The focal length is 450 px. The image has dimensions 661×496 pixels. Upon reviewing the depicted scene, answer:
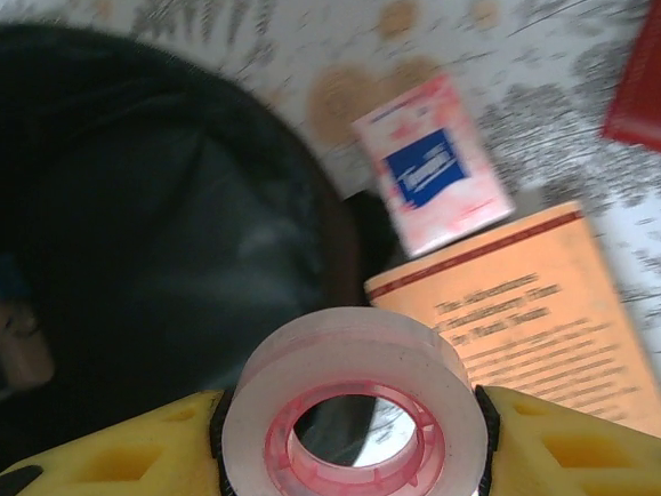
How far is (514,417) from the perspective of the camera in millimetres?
75

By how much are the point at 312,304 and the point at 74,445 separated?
17.3 cm

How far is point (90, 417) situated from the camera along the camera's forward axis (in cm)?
28.8

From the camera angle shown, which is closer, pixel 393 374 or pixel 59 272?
pixel 393 374

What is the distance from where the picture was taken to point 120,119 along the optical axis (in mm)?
267

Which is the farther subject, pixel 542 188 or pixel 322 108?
pixel 322 108

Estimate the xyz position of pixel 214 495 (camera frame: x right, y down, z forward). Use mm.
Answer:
(-20, 43, 78)

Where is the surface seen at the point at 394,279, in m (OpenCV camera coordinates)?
(0.032, 0.016, 0.222)

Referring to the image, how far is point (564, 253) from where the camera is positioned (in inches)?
7.74

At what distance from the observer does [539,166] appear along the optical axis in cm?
21.8

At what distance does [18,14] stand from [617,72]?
40.6cm

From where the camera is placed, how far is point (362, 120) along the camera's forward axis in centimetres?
22.1

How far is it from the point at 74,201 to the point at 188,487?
270mm

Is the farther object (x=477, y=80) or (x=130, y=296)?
(x=130, y=296)

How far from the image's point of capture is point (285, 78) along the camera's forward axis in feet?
0.87

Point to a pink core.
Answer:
(355, 410)

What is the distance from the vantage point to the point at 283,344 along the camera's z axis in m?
0.08

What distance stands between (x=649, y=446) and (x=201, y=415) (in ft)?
0.24
